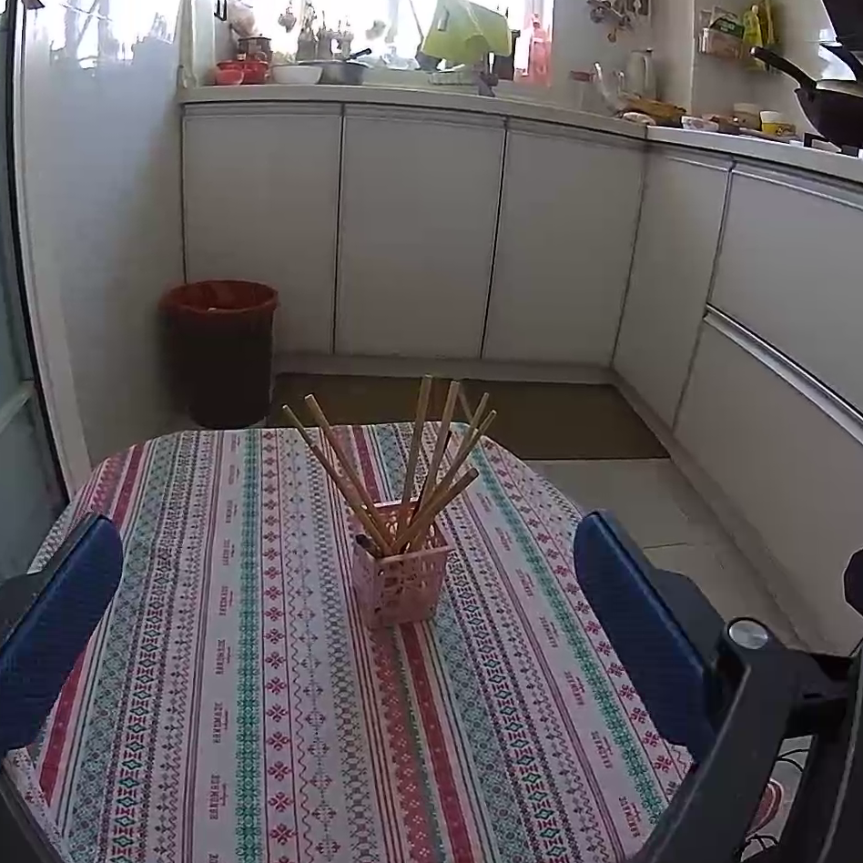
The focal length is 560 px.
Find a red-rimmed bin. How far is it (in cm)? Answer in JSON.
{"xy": [218, 324], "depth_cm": 115.8}
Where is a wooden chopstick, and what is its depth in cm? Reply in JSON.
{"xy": [385, 538], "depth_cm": 50.1}
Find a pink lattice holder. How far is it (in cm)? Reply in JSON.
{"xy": [400, 587], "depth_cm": 46.9}
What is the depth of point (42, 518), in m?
0.535
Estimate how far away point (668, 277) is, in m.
1.187
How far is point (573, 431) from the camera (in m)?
1.321
